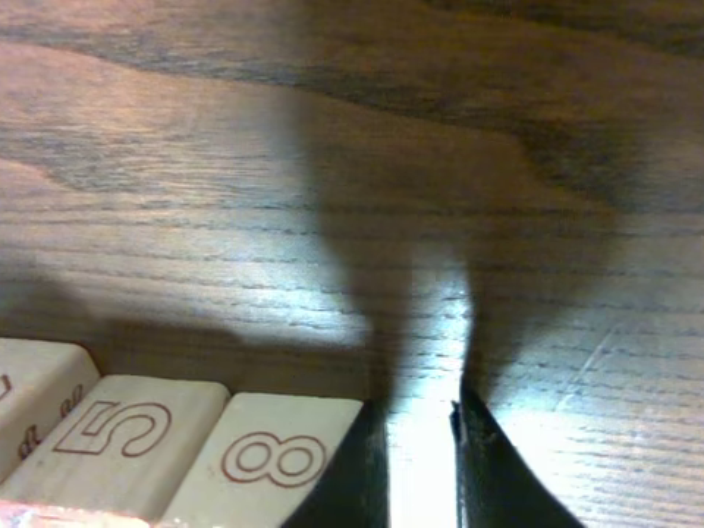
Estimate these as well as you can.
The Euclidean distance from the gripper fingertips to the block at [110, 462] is 0.06 m.
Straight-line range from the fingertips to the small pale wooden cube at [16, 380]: 0.08 m.
